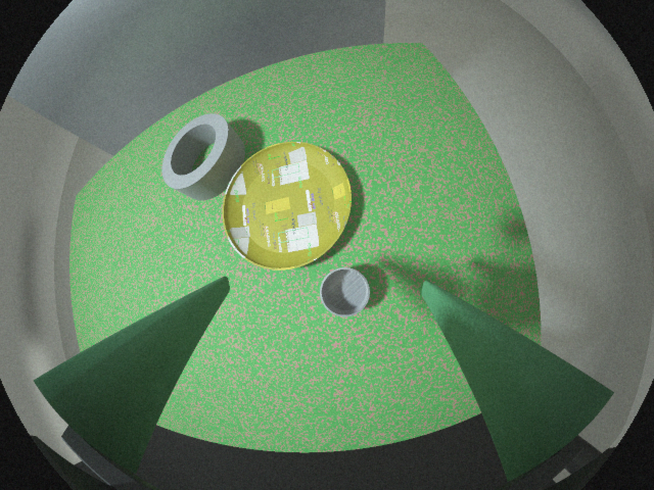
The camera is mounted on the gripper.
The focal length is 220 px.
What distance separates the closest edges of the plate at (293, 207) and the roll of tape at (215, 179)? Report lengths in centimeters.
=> 1 cm
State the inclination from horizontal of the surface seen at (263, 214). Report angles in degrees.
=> 0°
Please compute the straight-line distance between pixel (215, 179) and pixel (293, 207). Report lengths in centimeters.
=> 10 cm
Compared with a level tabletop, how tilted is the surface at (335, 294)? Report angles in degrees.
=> 0°
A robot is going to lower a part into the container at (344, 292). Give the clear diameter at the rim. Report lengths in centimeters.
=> 4 cm
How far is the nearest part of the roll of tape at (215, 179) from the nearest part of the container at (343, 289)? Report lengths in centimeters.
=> 17 cm
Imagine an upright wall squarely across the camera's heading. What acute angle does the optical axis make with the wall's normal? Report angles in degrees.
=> 80°
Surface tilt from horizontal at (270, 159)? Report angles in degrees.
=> 34°
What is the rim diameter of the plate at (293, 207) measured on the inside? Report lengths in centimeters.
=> 14 cm
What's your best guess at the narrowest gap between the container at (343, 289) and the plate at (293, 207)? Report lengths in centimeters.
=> 2 cm
